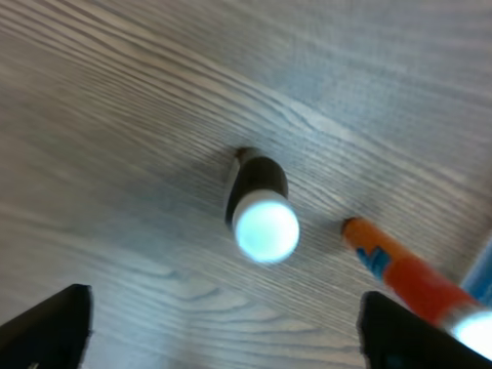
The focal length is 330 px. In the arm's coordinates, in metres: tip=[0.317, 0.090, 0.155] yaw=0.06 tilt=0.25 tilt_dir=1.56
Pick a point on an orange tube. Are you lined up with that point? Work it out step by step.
Orange tube: pixel (426, 291)
Where the gripper would land: (220, 185)
Offset right in the image ~ 0.102 m
Offset up in the image ~ -0.031 m
Image right, in the arm's axes = (cos(yaw), sin(yaw)) = (cos(0.06), sin(0.06)) = (0.998, 0.060)
Image up, in the arm's axes = (-sin(yaw), cos(yaw)) = (-0.060, 0.998)
Move = offset right * image right + offset up * image up = 0.102 * (0.998, 0.060) + (-0.031) * (-0.060, 0.998) = (0.104, -0.025) m
Goal = tip + move = (0.317, 0.090) + (0.104, -0.025) = (0.421, 0.065) m
Distance to move = sqrt(0.104**2 + (-0.025)**2) = 0.107 m
Lined up (within 0.02 m)? 0.107 >= 0.02, so no
